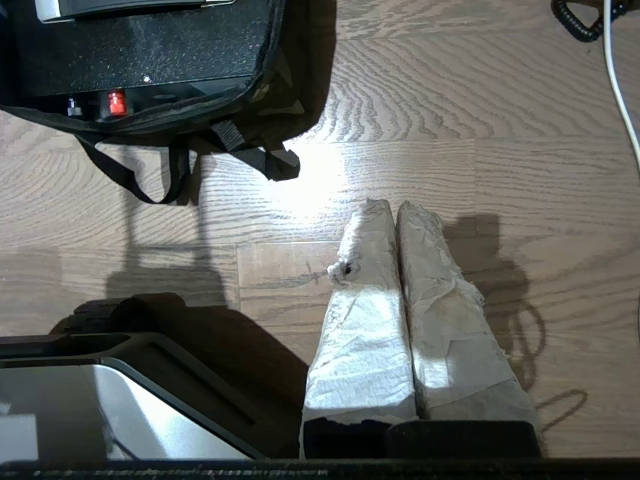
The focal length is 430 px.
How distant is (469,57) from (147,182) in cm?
46.4

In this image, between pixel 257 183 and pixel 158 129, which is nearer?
pixel 158 129

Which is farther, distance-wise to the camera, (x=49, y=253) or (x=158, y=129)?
(x=49, y=253)

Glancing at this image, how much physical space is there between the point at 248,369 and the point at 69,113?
1.279ft

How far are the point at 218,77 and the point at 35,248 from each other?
15.88 inches

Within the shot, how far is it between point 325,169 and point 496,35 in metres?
0.28

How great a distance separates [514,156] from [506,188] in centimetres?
4.3

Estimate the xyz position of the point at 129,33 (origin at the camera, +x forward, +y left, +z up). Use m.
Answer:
(0.440, 0.188, 0.204)

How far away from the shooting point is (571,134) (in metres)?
0.54

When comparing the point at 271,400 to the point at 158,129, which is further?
the point at 271,400

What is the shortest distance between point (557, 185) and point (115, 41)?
54.4 cm

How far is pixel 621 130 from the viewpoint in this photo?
1.740ft

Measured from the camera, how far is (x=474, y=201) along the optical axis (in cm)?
56.4

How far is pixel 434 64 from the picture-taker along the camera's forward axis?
0.55 metres

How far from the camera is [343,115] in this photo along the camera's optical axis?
574 millimetres

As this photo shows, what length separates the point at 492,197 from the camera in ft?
1.84

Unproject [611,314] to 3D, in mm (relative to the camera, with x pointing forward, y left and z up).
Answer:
(559, -403, -103)

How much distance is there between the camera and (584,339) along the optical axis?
56.7cm

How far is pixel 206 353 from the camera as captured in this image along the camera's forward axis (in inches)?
24.96

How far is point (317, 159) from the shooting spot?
584 mm

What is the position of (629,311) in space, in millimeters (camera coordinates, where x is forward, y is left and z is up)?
(555, -427, -98)
